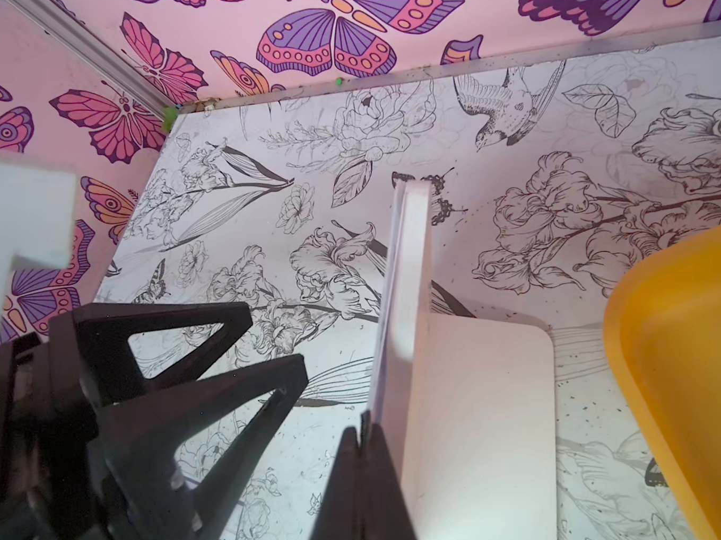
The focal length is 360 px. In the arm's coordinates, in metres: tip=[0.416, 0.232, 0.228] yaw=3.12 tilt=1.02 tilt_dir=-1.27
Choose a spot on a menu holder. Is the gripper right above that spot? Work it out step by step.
Menu holder: at (402, 286)
Spot straight below the gripper: (491, 446)
Error right in the image ~ 0.014 m (measured parallel to the ground, though from here the point appears left of the landing spot)
Error up in the image ~ 0.039 m
Image right, in the arm's axes = (cos(yaw), sin(yaw)) = (cos(3.12), sin(3.12)) = (-1.000, 0.022)
Image up, in the arm's axes = (-sin(yaw), cos(yaw)) = (-0.022, -1.000)
Move = error right * image right + error up * image up = 0.014 * (-1.000, 0.022) + 0.039 * (-0.022, -1.000) = (-0.015, -0.039) m
Goal = tip + move = (0.416, 0.232) + (-0.015, -0.039) = (0.401, 0.193) m
Length of the move = sqrt((-0.015)**2 + (-0.039)**2) = 0.042 m
Lined up (within 0.02 m)? 0.042 >= 0.02, so no
